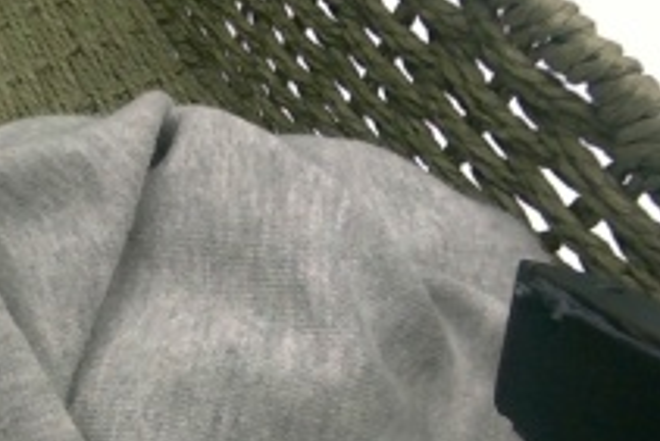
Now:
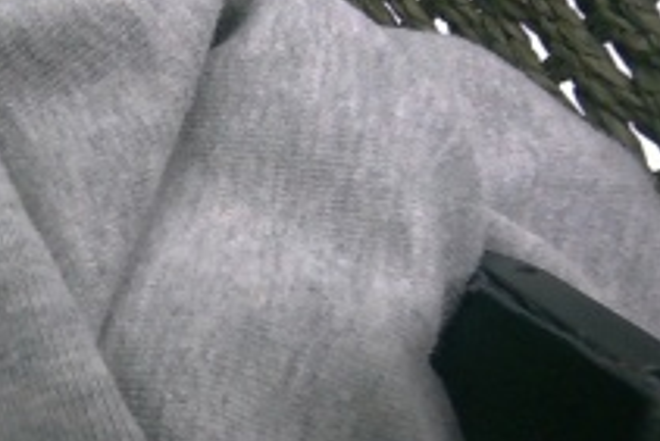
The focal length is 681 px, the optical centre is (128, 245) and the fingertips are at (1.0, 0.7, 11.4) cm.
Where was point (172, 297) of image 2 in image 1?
[121, 370]
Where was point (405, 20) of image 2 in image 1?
[340, 119]
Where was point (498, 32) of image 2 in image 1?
[408, 127]
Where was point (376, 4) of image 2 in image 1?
[318, 107]
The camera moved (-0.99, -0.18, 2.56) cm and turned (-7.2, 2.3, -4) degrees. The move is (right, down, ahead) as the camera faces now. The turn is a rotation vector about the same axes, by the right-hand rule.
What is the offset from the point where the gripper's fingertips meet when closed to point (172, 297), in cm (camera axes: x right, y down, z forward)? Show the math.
Match in image 1: (121, 370)
Lens distortion: small
Corrected for the turn = (121, 370) rotated by (7.2, -2.3, 4) degrees = (88, 282)
Disparity in x = 88 − 172 = -84 px
Pixels from centre = 88 − 128 = -40 px
Depth = (focal length × move right − pixels from centre × move ahead) / disparity = (681 × (-0.99) − (-40) × 2.56) / (-84) = (-674.19 − (-102.4)) / (-84) = -571.79 / (-84) = 6.8 cm
Right of the camera = (x − centre x) × depth / focal length = (172 − 128) × 6.8 / 681 = 0.4 cm
Down from the camera = (y − centre y) × depth / focal length = (297 − 245) × 6.8 / 681 = 0.5 cm
From the fingertips = (right, down, depth) − fingertips = (0.4, 0.5, 6.8) − (1.0, 0.7, 11.4) = (-0.6, -0.2, -4.6) cm
If I closed now, would that point be between the fingertips? maybe
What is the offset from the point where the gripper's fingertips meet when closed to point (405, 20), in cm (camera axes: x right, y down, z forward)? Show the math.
Match in image 1: (340, 119)
Lens distortion: small
Corrected for the turn = (340, 119) rotated by (7.2, -2.3, 4) degrees = (328, 45)
Disparity in x = 328 − 405 = -77 px
Pixels from centre = 328 − 128 = 200 px
Depth = (focal length × move right − pixels from centre × move ahead) / disparity = (681 × (-0.99) − 200 × 2.56) / (-77) = (-674.19 − 512) / (-77) = -1186.19 / (-77) = 15.4 cm
Right of the camera = (x − centre x) × depth / focal length = (405 − 128) × 15.4 / 681 = 6.3 cm
Down from the camera = (y − centre y) × depth / focal length = (20 − 245) × 15.4 / 681 = -5.1 cm
From the fingertips = (right, down, depth) − fingertips = (6.3, -5.1, 15.4) − (1.0, 0.7, 11.4) = (5.3, -5.8, 4.0) cm
If I closed now, would that point be between the fingertips? no
